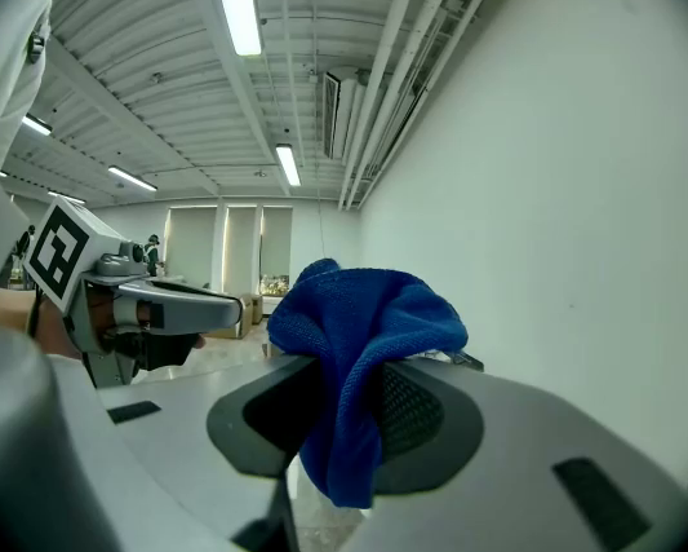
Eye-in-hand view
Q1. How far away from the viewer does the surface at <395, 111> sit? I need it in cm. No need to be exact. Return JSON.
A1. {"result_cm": 143}

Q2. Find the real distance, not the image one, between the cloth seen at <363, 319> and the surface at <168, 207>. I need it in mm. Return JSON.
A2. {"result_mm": 5886}

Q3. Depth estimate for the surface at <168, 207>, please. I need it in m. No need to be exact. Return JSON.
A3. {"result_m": 3.68}

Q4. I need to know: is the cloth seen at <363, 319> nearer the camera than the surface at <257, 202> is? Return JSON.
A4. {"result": true}

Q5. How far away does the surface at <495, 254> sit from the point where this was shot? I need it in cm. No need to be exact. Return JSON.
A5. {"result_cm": 80}

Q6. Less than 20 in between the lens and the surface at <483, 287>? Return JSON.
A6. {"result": false}

